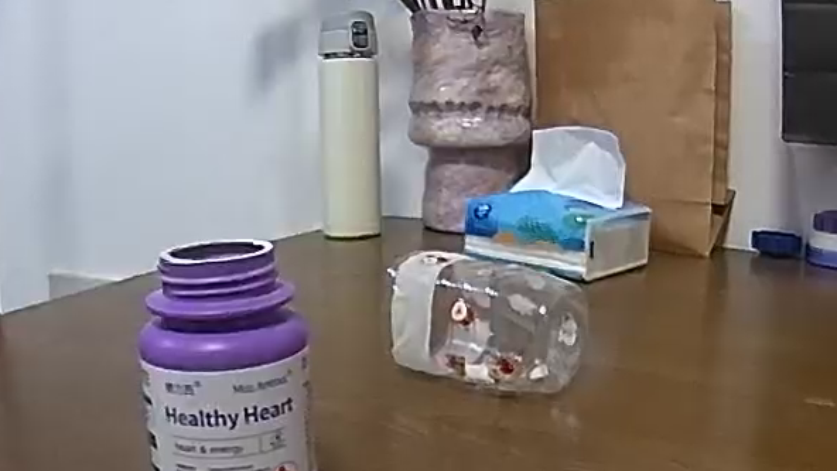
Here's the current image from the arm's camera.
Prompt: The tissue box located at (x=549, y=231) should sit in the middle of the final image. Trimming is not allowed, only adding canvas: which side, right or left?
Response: right

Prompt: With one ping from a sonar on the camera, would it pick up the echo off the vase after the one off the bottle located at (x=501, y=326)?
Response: yes

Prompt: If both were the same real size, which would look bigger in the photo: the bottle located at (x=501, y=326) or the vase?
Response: the bottle

